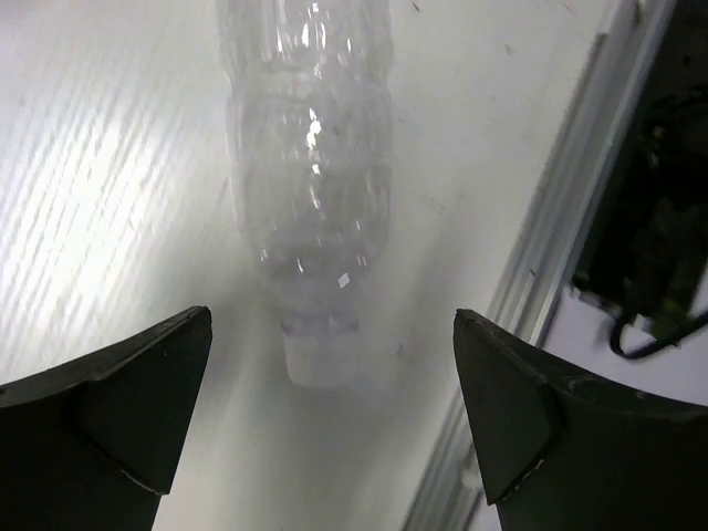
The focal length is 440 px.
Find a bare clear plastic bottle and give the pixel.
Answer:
[315, 188]

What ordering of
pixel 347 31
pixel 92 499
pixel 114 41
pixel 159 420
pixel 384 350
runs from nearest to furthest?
pixel 92 499 < pixel 159 420 < pixel 114 41 < pixel 347 31 < pixel 384 350

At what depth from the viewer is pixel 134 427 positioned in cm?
9.8

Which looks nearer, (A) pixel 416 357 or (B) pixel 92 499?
(B) pixel 92 499

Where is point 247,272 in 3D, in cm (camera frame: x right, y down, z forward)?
(-4.4, 0.1, 19.6)

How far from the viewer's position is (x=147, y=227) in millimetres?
181

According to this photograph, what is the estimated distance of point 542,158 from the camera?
0.783 ft

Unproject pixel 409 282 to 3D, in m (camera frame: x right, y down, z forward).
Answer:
(0.033, 0.007, 0.222)

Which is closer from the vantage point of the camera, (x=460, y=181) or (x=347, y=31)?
(x=347, y=31)

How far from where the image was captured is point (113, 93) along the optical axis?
17.1cm

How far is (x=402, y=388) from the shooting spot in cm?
22.8

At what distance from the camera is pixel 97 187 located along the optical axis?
173 mm

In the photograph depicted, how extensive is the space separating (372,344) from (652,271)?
0.187m

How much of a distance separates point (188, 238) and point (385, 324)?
0.337ft

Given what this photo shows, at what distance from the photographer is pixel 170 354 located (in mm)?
117

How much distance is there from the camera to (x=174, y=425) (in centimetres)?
12.0

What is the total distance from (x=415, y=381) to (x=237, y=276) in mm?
108
